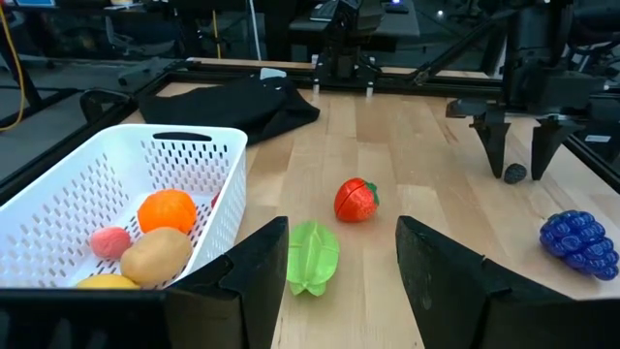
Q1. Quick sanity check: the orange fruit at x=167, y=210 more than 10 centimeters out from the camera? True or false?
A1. True

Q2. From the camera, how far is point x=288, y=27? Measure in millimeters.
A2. About 899 millimeters

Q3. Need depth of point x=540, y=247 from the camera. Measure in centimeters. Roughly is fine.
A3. About 32 centimeters

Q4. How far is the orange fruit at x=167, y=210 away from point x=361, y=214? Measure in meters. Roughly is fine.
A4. About 0.19 meters

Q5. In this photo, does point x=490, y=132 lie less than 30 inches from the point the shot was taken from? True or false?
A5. True

